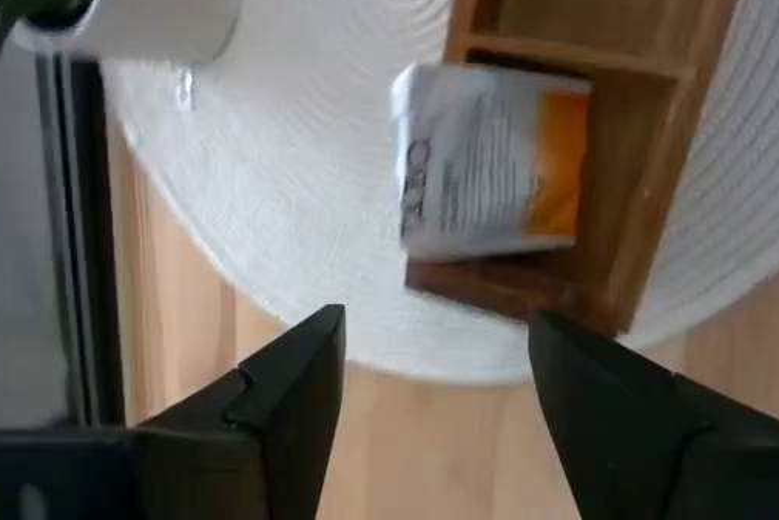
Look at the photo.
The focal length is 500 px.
forward distance from the gripper tips along the gripper's axis to the white-and-orange tea sachet at pixel (494, 159) (cm): 6.7
sideways and up-down end effector shift to the white-and-orange tea sachet at pixel (494, 159) (cm): right: 2.0, up: 2.6
